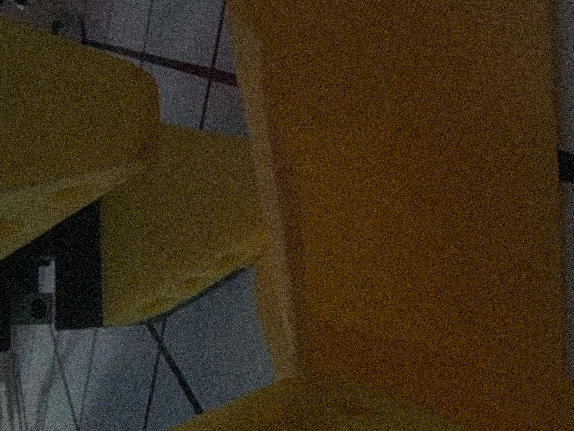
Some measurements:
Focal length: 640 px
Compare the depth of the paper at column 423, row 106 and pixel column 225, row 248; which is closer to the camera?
the paper at column 423, row 106

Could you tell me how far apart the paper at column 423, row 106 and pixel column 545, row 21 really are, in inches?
1.0 inches

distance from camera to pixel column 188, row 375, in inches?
8.3 inches

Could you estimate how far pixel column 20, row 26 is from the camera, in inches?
3.4 inches

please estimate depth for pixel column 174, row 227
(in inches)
6.2 inches

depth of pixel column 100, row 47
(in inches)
15.9 inches

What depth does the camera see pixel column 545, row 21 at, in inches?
3.6 inches

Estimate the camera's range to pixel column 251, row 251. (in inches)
6.2 inches

